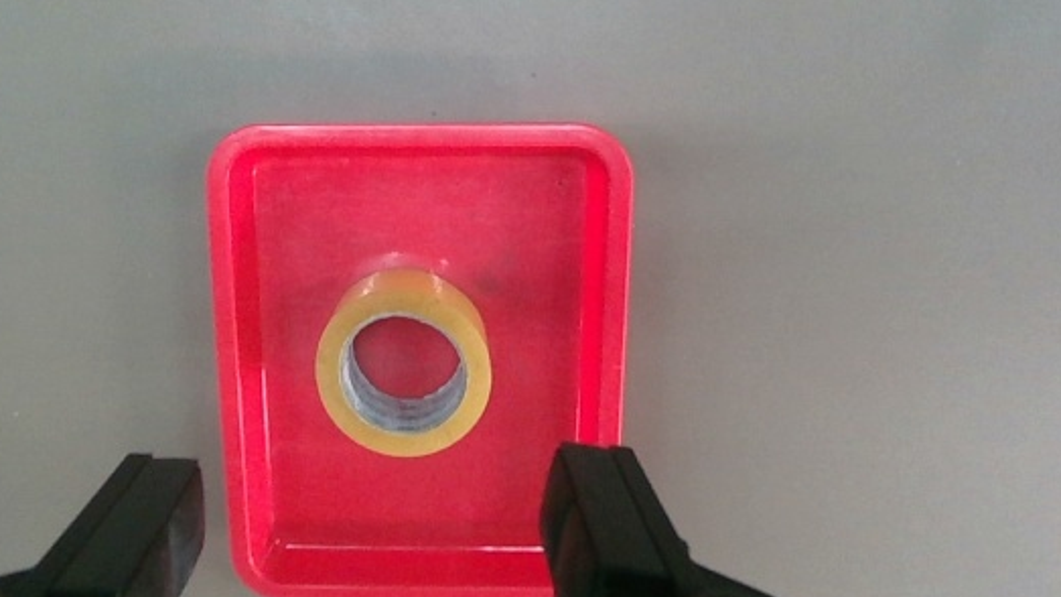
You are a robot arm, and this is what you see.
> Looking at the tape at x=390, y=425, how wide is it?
10.8cm
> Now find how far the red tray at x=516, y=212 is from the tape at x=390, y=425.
16.1cm
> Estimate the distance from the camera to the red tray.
51.7cm
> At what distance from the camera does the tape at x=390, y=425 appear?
50.8cm
